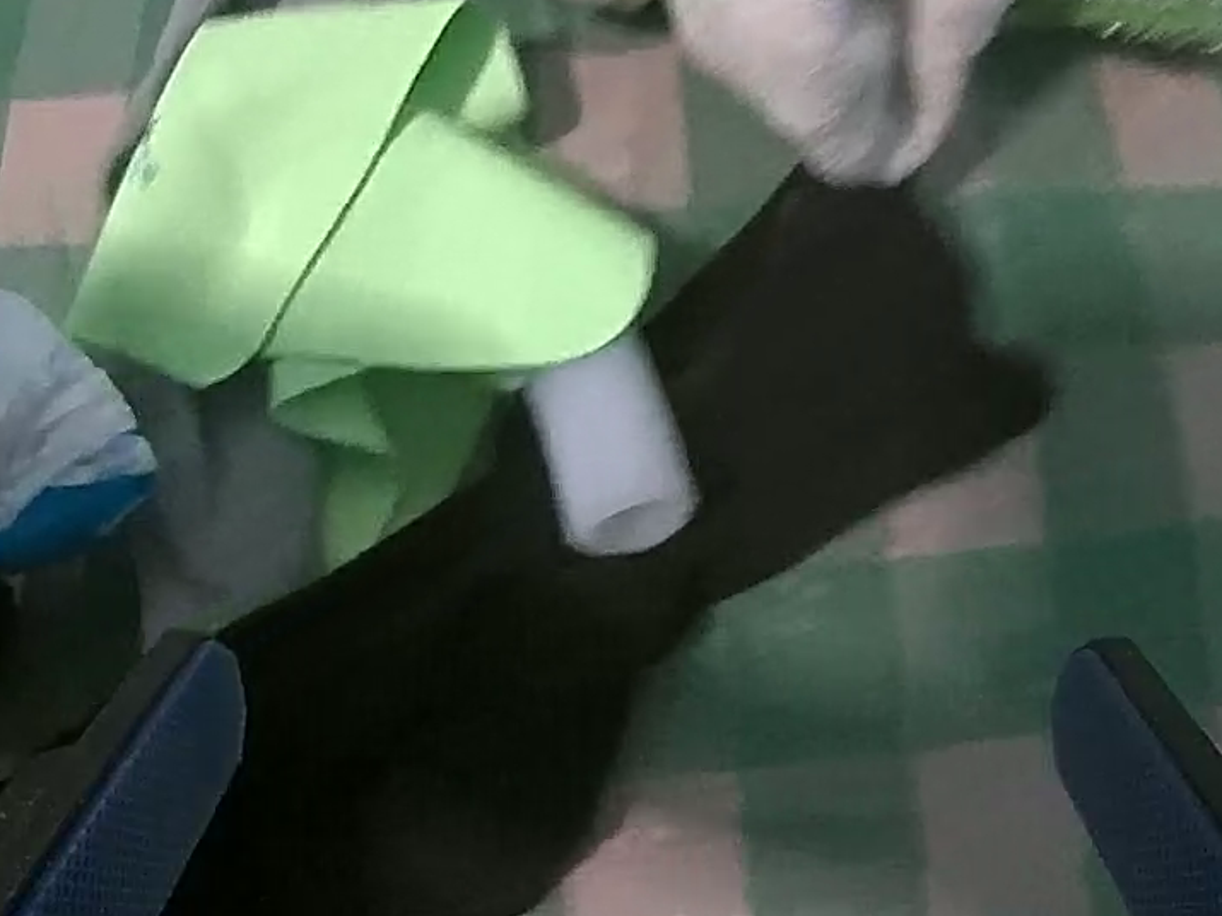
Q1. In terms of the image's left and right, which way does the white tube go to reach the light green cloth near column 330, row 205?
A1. left

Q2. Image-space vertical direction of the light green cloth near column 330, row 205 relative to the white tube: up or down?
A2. up

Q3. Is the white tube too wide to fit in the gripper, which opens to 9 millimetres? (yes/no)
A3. yes

